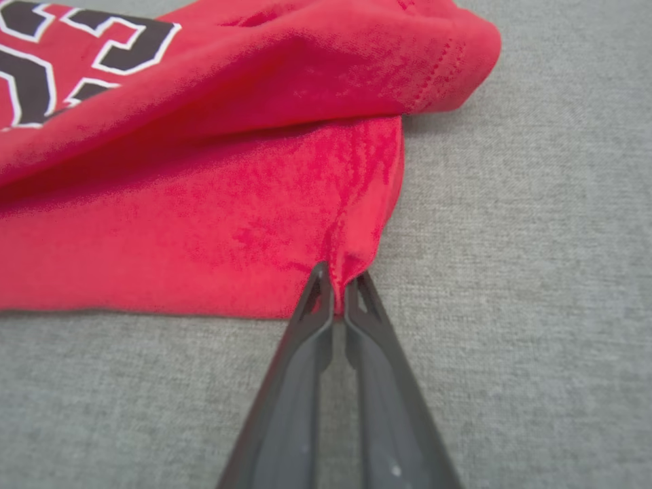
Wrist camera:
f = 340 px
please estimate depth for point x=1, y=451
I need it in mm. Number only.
92
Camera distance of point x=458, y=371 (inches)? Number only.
3.5
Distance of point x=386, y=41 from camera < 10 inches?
yep
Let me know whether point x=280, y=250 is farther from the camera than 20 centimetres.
nope
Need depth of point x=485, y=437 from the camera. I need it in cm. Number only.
8.1
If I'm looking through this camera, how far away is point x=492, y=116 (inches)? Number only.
5.2
